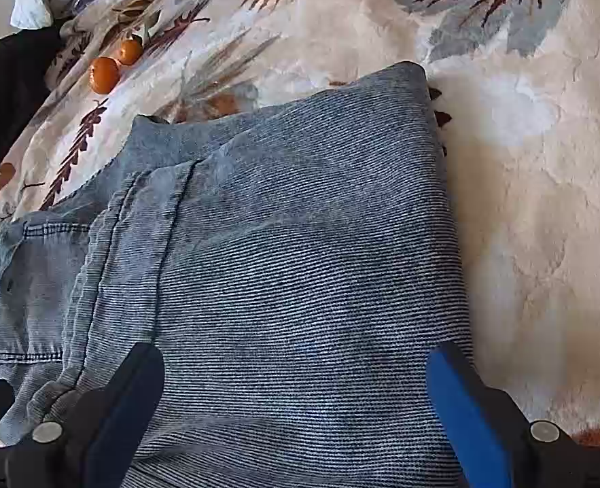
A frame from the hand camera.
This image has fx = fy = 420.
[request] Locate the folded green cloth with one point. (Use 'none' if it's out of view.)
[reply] none
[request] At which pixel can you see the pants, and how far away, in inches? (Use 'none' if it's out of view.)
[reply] (x=297, y=264), 6 inches
